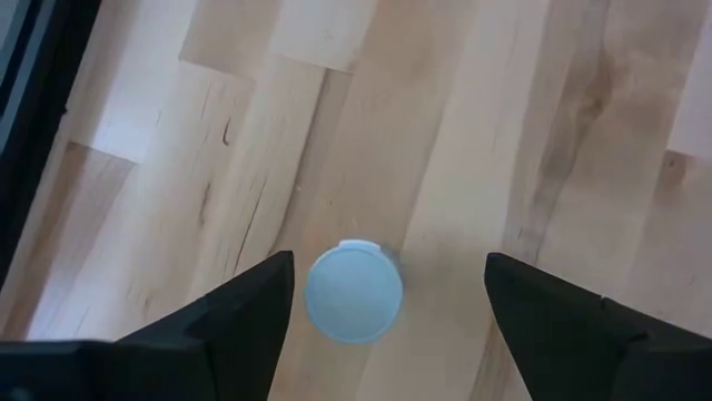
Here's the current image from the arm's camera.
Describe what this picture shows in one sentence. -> A robot's black gripper fingers are spread open above a wooden surface with a round, pale blue cap-like object on it, and a dark edge shows in the upper left corner.
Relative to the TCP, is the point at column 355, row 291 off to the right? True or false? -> false
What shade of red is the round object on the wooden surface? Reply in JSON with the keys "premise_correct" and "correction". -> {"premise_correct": false, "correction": "The round object is pale blue, not red."}
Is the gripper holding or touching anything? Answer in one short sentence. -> No, the gripper is open and isn't holding anything.
